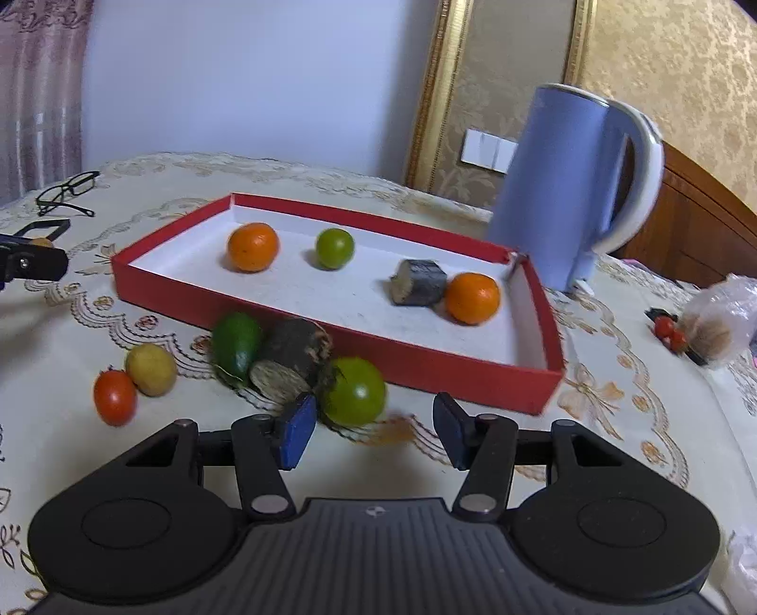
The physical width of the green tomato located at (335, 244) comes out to 3.2 centimetres.
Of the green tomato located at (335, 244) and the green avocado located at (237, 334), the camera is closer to the green avocado.
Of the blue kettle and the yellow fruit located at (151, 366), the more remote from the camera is the blue kettle.
